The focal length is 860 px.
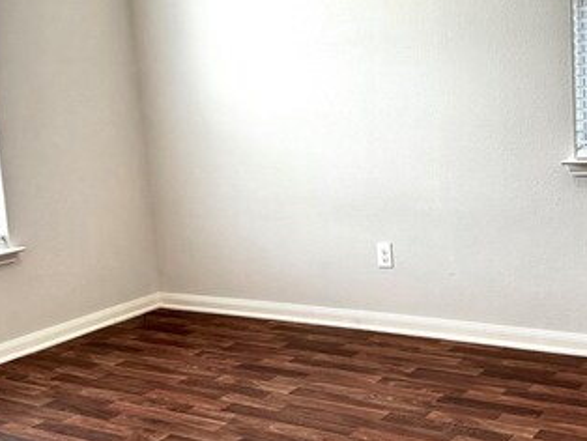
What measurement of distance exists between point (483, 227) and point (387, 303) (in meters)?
0.61

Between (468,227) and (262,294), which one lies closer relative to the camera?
(468,227)

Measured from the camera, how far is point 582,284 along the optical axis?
11.1 feet

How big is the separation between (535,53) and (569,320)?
3.54ft

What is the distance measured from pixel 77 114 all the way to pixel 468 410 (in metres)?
2.41

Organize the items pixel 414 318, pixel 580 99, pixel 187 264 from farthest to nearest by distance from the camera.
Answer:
pixel 187 264 → pixel 414 318 → pixel 580 99

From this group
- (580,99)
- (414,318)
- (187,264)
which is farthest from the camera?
(187,264)

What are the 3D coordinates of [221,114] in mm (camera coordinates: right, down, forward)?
(-360, -530, 4288)

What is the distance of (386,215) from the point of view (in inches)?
152

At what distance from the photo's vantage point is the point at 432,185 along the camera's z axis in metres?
3.69

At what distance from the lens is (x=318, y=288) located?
413 cm

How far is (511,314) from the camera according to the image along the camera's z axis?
141 inches

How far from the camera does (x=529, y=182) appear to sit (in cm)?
344

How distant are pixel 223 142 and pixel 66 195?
0.81m

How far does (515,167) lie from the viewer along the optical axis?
346cm

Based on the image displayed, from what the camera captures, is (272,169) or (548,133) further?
(272,169)

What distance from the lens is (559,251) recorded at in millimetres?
3421

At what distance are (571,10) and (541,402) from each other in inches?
57.7

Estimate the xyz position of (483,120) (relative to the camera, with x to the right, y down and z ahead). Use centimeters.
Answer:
(78, -41, 350)

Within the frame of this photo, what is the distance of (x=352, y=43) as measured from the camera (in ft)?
12.4

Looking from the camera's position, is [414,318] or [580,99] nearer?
[580,99]

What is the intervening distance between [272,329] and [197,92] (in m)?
1.26

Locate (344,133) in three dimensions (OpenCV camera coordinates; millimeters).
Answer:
(235, -397, 3898)
